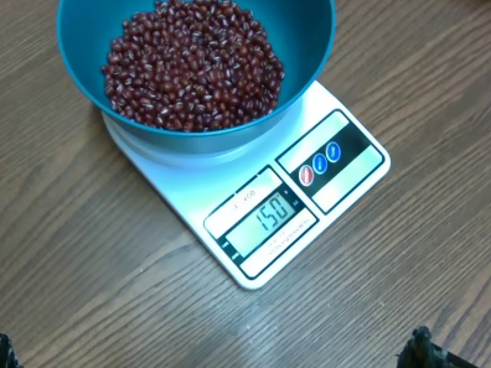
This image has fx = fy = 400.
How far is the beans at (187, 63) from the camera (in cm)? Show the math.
Real span ~ 12.7 cm
Edges: (107, 61), (283, 67)
Apparent span = sqrt((283 - 107)**2 + (67 - 61)**2) = 176 px
Distance = focal length * real span / apparent span = 400 * 12.7 / 176 = 28.9 cm
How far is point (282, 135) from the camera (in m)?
0.304
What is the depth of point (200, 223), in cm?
28.7
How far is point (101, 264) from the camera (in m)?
0.300
